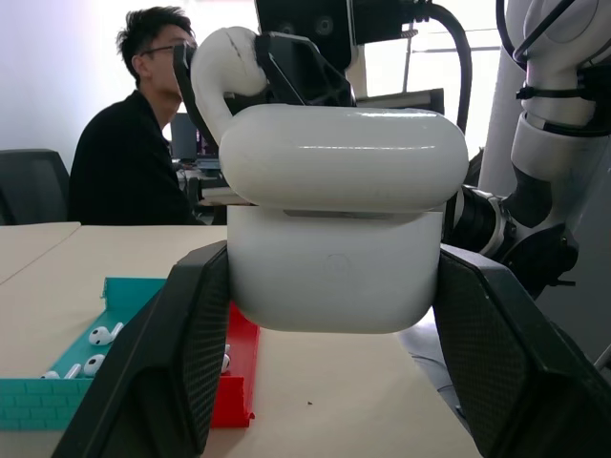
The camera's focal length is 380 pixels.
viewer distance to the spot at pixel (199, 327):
6.7 cm.
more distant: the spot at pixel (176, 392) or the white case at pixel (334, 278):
The white case at pixel (334, 278).
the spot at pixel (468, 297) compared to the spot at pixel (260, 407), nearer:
The spot at pixel (468, 297).
